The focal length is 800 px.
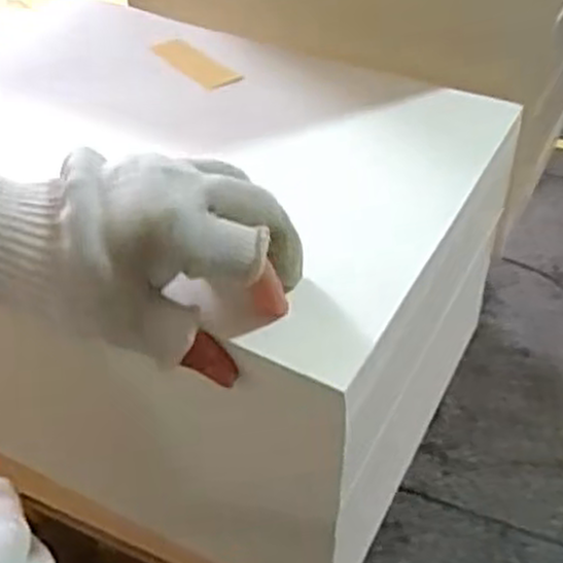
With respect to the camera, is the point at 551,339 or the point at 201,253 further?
the point at 551,339

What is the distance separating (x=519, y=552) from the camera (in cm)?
139.9

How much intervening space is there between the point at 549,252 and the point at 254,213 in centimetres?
176.0

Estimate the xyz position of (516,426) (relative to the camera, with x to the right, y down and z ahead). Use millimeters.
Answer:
(466, 286, 1576)

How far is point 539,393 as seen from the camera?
164.3 centimetres

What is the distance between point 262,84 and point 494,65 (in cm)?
19.0

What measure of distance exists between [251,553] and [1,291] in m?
0.23

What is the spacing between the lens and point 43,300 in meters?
0.33

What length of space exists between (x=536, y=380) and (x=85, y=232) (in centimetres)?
150.1

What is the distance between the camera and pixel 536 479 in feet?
4.90

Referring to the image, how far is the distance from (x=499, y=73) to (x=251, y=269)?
1.164ft

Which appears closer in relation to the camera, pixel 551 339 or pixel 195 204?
pixel 195 204

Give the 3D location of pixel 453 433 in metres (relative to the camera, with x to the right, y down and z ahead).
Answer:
(0.335, 0.294, 1.557)

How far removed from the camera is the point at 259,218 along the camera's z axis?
34.2 centimetres

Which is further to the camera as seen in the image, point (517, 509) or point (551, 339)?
point (551, 339)

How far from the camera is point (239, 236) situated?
33.4cm

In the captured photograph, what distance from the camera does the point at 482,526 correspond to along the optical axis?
1431 mm

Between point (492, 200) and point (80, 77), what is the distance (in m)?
0.29

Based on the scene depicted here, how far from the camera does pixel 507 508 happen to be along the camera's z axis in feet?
4.76

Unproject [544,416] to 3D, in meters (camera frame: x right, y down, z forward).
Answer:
(0.532, 0.270, 1.599)

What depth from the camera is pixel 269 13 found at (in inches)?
27.33

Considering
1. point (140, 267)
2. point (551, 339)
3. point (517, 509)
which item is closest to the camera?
point (140, 267)

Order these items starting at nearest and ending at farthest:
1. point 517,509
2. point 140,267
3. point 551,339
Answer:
point 140,267
point 517,509
point 551,339
